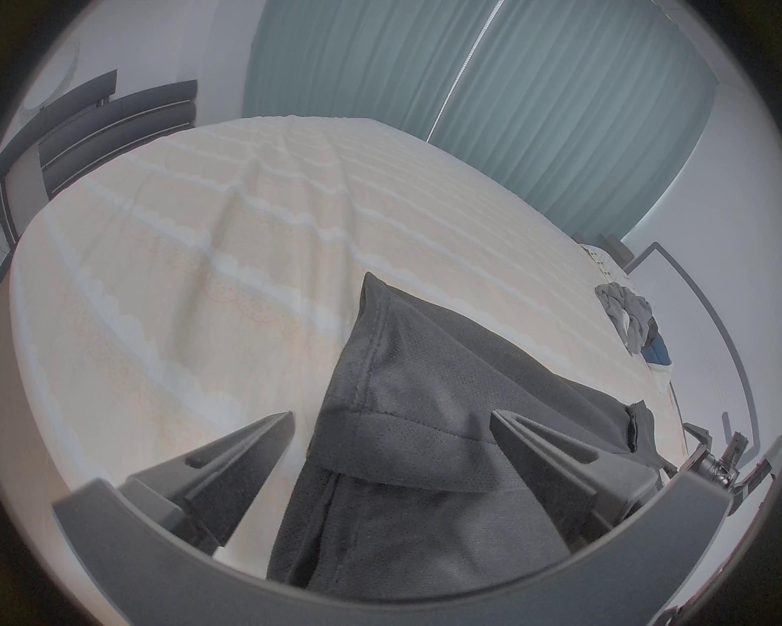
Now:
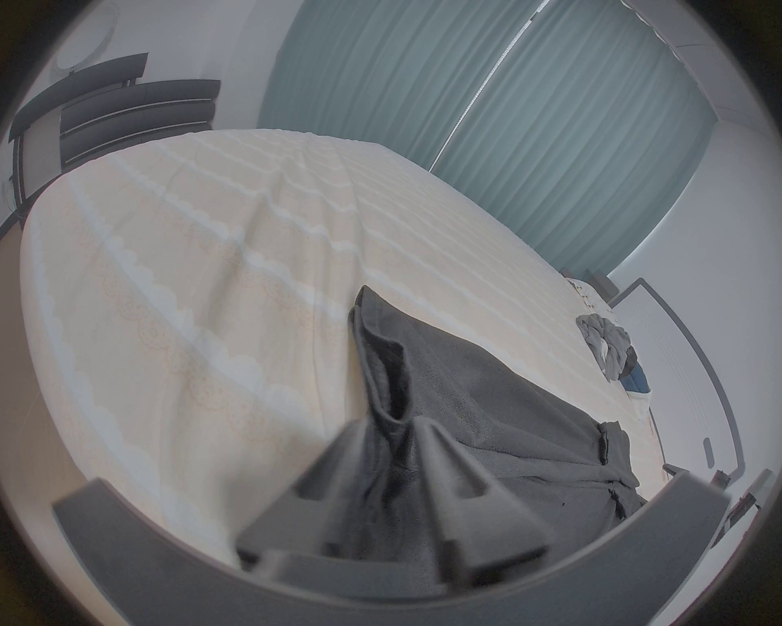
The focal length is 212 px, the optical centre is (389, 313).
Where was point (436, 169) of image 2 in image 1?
[433, 139]
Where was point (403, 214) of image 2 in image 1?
[402, 188]
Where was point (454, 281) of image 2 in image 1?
[466, 259]
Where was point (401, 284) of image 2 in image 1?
[405, 271]
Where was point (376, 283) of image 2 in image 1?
[378, 271]
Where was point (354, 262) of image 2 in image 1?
[346, 251]
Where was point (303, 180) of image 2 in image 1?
[284, 164]
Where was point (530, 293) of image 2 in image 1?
[547, 265]
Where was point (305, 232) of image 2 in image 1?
[286, 223]
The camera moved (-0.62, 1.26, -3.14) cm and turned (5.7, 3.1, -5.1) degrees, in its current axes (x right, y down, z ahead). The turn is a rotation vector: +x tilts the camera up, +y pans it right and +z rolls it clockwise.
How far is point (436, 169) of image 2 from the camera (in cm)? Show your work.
Match in image 1: (433, 139)
Lens distortion: too large to triangulate
Depth ≈ 129.2 cm
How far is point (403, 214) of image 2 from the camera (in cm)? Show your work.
Match in image 1: (402, 188)
Lens distortion: too large to triangulate
Depth ≈ 34.6 cm
